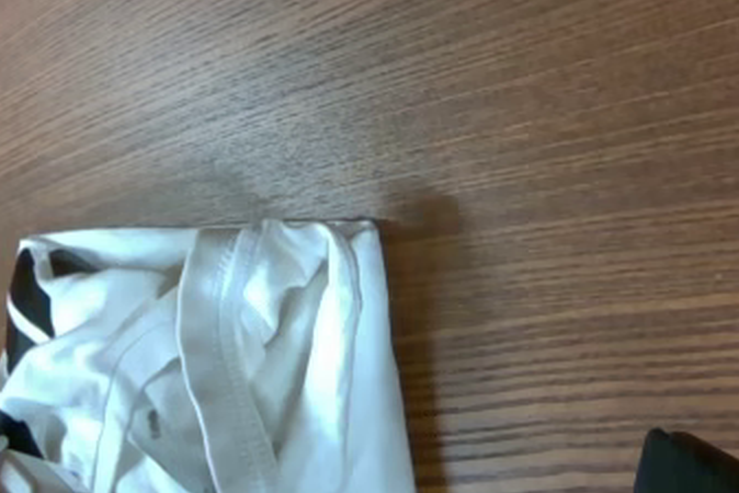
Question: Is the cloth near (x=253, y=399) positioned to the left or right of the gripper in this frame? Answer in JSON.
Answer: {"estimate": "left"}

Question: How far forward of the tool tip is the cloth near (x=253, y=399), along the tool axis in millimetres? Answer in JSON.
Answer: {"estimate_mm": 139}

